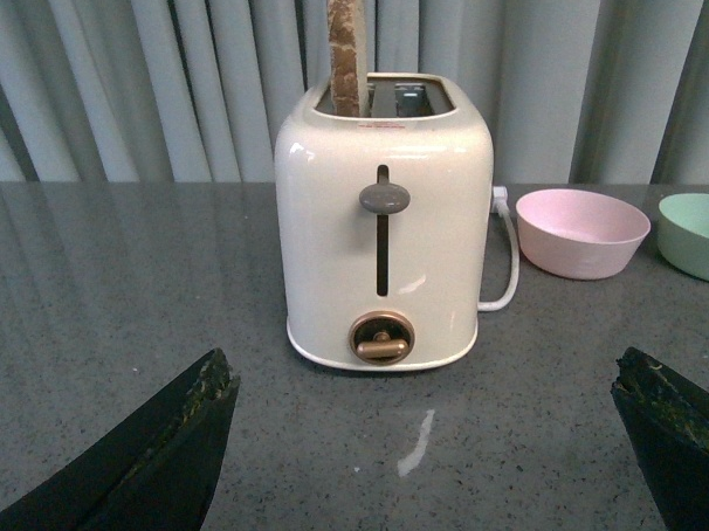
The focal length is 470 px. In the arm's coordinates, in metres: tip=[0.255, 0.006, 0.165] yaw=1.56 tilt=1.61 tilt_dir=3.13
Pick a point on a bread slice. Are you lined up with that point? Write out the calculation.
Bread slice: at (346, 27)
Where the gripper would land if lowered vertically: below the image
Offset right in the image ≈ -0.028 m
Offset up in the image ≈ 0.235 m
Image right, in the arm's axes = (cos(yaw), sin(yaw)) = (cos(1.56), sin(1.56)) = (0.011, 1.000)
Image up, in the arm's axes = (-sin(yaw), cos(yaw)) = (-1.000, 0.011)
Move = offset right × image right + offset up × image up = -0.028 × (0.011, 1.000) + 0.235 × (-1.000, 0.011) = (-0.235, -0.025) m
Goal = tip + move = (0.255, 0.006) + (-0.235, -0.025) = (0.020, -0.019) m
Length of the move = √((-0.235)² + (-0.025)²) = 0.236 m
Lined up (within 0.02 m)? 0.236 ≥ 0.02, so no
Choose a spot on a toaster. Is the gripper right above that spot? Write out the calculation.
Toaster: at (383, 194)
Where the gripper would land if lowered vertically: below the image
Offset right in the image ≈ -0.005 m
Offset up in the image ≈ 0.127 m
Image right, in the arm's axes = (cos(yaw), sin(yaw)) = (cos(1.56), sin(1.56)) = (0.011, 1.000)
Image up, in the arm's axes = (-sin(yaw), cos(yaw)) = (-1.000, 0.011)
Move = offset right × image right + offset up × image up = -0.005 × (0.011, 1.000) + 0.127 × (-1.000, 0.011) = (-0.127, -0.004) m
Goal = tip + move = (0.255, 0.006) + (-0.127, -0.004) = (0.128, 0.002) m
Length of the move = √((-0.127)² + (-0.004)²) = 0.127 m
Lined up (within 0.02 m)? 0.127 ≥ 0.02, so no
